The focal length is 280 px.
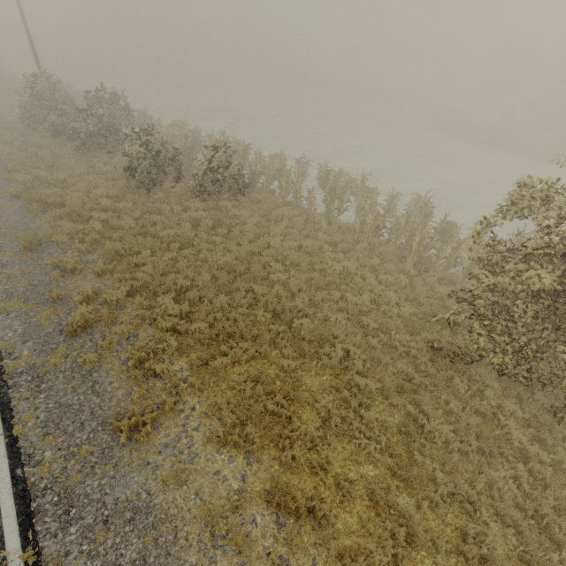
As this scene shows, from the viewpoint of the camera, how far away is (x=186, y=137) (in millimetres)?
19234

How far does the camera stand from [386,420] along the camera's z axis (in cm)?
666

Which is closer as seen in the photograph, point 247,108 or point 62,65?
point 247,108

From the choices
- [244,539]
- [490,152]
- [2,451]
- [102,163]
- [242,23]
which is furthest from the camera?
[242,23]

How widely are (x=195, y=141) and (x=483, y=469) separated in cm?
2282

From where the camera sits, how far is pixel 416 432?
6223 mm

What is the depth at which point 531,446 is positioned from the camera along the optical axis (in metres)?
6.12

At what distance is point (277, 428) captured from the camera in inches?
236

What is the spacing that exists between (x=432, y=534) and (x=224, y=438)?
430cm

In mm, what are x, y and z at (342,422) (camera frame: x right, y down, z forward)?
(1369, 3193, 6488)

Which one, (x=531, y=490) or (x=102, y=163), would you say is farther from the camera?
(x=102, y=163)

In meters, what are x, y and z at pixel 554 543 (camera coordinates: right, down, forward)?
(5.10, 4.89, 5.31)

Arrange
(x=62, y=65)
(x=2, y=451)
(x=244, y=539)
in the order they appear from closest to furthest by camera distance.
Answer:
(x=244, y=539), (x=2, y=451), (x=62, y=65)

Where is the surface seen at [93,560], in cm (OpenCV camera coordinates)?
(-298, 436, 445)

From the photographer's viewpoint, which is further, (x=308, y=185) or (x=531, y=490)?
(x=308, y=185)

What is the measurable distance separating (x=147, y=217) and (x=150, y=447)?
31.5 feet

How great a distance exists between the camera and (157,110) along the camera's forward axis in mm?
32094

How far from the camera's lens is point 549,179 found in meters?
5.79

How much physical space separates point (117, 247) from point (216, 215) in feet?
13.9

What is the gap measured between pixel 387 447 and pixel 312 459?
1665 mm

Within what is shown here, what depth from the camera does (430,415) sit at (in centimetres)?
675

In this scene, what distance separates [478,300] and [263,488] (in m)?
6.21
